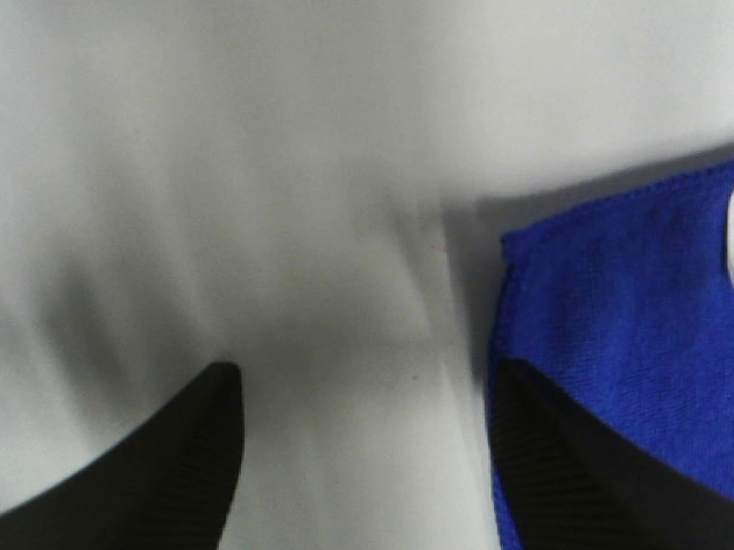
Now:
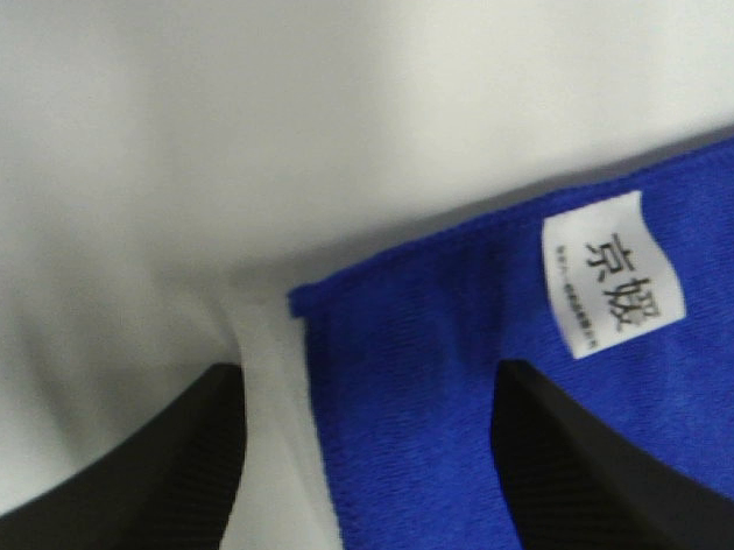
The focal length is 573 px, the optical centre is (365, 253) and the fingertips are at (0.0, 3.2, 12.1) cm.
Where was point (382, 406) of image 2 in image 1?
[547, 361]
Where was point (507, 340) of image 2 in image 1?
[678, 305]
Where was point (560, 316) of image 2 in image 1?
out of view
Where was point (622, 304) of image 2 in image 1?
out of view
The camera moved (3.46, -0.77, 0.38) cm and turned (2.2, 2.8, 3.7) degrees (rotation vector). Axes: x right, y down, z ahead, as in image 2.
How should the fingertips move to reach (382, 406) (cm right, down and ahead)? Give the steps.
In image 1: (547, 361)
Lens distortion: small
Corrected for the turn = (547, 361) rotated by (-2.2, -2.8, -3.7) degrees = (525, 371)
Parallax in x = 525 - 382 = 143 px
Pixels from centre = 525 - 365 = 160 px
Depth = (focal length × move right - pixels from centre × move ahead) / parallax = (573 × 3.46 - 160 × 0.38) / 143 = (1982.58 - 60.8) / 143 = 1921.78 / 143 = 13.4 cm
Right of the camera = (x - centre x) × depth / focal length = (382 - 365) × 13.4 / 573 = 0.4 cm
Down from the camera = (y - centre y) × depth / focal length = (406 - 253) × 13.4 / 573 = 3.6 cm
From the fingertips = (right, down, depth) - fingertips = (0.4, 3.6, 13.4) - (0.0, 3.2, 12.1) = (0.4, 0.4, 1.3) cm
Between the fingers? maybe
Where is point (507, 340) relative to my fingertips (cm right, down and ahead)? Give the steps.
In image 1: (678, 305)
Lens distortion: small
Corrected for the turn = (678, 305) rotated by (-2.2, -2.8, -3.7) degrees = (647, 307)
Parallax in x = 647 - 507 = 140 px
Pixels from centre = 647 - 365 = 282 px
Depth = (focal length × move right - pixels from centre × move ahead) / parallax = (573 × 3.46 - 282 × 0.38) / 140 = (1982.58 - 107.16) / 140 = 1875.42 / 140 = 13.4 cm
Right of the camera = (x - centre x) × depth / focal length = (507 - 365) × 13.4 / 573 = 3.3 cm
Down from the camera = (y - centre y) × depth / focal length = (340 - 253) × 13.4 / 573 = 2.0 cm
From the fingertips = (right, down, depth) - fingertips = (3.3, 2.0, 13.4) - (0.0, 3.2, 12.1) = (3.3, -1.2, 1.3) cm
Between the fingers? no
